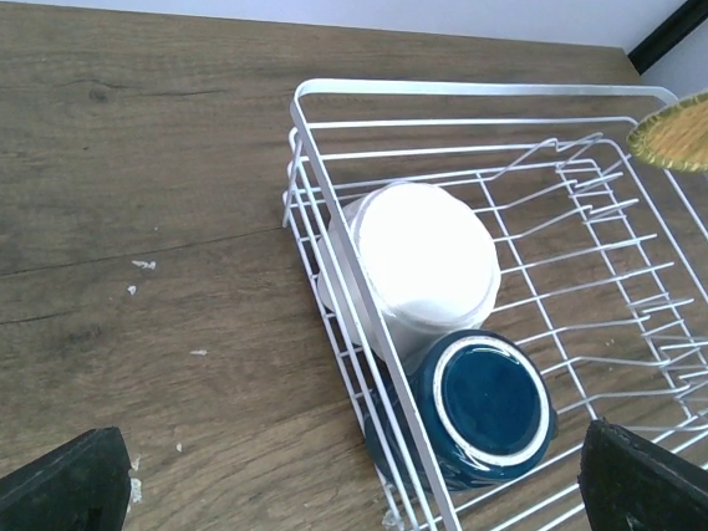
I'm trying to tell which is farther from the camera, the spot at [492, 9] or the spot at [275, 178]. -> It would be the spot at [492, 9].
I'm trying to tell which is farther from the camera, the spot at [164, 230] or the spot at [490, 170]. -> It would be the spot at [490, 170].
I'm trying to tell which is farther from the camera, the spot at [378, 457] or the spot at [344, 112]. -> It would be the spot at [344, 112].
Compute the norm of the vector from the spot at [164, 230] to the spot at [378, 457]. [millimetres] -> Just about 211 millimeters.
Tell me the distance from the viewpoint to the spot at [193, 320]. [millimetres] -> Maybe 323 millimeters.
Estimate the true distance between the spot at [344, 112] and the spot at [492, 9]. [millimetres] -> Straight line: 255 millimeters.
